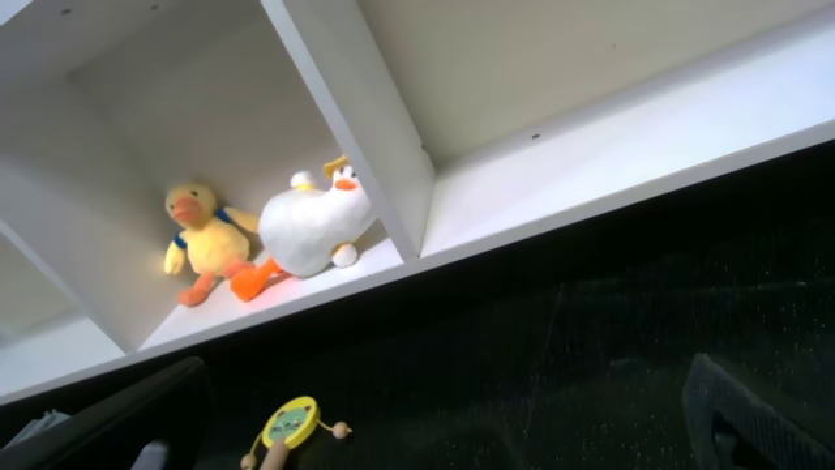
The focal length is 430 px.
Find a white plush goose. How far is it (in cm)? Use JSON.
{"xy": [309, 225], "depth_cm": 35.0}
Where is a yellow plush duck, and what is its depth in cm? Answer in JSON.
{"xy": [202, 242], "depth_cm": 46.3}
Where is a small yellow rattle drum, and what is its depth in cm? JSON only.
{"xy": [290, 424], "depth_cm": 34.8}
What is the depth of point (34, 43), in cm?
34.2
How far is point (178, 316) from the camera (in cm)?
45.1
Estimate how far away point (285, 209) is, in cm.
35.7
